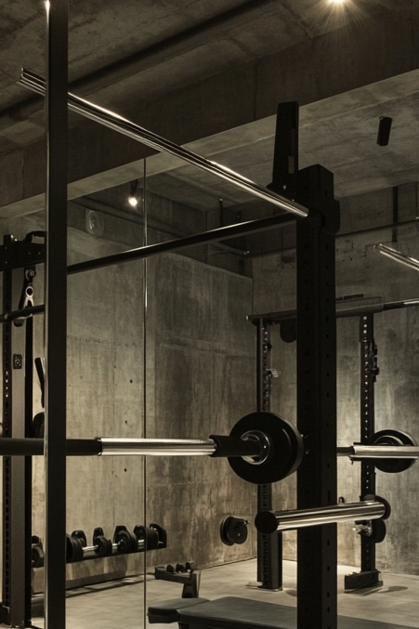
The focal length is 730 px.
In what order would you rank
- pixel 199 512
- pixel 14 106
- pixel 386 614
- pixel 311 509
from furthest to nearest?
pixel 14 106, pixel 199 512, pixel 386 614, pixel 311 509

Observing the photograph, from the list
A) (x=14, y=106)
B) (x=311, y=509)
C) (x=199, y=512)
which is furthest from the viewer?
(x=14, y=106)

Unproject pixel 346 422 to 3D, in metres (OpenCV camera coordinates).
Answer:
(0.69, 0.55, 3.75)

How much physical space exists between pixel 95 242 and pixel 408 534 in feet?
8.71

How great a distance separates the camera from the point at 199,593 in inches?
178

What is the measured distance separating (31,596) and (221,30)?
3.89 metres

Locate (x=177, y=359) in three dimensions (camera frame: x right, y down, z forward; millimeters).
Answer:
(-193, 273, 4406)

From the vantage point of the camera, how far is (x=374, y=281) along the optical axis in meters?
3.82

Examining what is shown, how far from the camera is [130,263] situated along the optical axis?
4656 mm

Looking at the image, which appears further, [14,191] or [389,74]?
[14,191]

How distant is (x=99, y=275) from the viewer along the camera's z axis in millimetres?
4732

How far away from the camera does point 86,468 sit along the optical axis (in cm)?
470

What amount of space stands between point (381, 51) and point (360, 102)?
275 mm

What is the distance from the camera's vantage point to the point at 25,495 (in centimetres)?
511

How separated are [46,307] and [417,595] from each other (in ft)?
10.5

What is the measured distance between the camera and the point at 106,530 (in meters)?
4.69

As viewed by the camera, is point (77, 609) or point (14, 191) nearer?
point (77, 609)

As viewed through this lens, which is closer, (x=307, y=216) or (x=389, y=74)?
(x=307, y=216)

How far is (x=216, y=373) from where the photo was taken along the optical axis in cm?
427

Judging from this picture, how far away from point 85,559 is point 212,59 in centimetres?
321

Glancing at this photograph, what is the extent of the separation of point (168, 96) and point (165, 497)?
260 cm

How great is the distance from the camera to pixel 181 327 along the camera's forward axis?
4412 mm

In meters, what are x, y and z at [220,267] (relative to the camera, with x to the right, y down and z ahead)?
(0.06, -0.26, 4.20)
